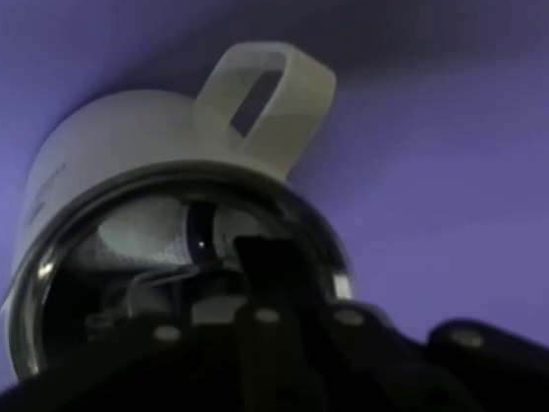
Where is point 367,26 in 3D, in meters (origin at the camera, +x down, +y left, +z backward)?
(-0.064, -0.032, -0.266)

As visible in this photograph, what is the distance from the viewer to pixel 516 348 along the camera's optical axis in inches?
5.03

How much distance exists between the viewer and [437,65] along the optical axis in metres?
0.277

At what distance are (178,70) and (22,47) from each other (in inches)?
2.16

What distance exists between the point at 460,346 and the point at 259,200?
0.217 feet

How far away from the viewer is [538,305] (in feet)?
1.065

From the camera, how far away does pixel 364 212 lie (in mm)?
290

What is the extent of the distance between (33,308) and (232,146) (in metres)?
0.067

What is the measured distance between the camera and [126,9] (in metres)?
0.241

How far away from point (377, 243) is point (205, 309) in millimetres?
132

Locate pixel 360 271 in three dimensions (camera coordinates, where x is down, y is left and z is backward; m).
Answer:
(0.026, -0.033, -0.299)

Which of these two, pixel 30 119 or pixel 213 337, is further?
pixel 30 119

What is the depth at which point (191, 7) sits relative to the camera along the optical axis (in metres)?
0.247

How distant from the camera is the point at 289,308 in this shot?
135mm

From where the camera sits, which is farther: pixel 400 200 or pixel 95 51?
pixel 400 200

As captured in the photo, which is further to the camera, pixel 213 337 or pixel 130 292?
pixel 130 292

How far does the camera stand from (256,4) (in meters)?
0.252

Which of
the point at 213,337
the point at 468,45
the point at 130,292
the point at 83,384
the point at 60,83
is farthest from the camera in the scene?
the point at 468,45

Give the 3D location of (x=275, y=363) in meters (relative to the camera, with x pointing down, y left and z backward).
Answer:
(0.023, 0.000, -0.108)

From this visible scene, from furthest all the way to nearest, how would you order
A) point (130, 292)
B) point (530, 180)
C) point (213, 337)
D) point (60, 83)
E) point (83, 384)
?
point (530, 180) → point (60, 83) → point (130, 292) → point (213, 337) → point (83, 384)

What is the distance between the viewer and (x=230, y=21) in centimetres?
25.2

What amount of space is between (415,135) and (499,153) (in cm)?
3.5

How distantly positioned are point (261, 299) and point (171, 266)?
53 millimetres
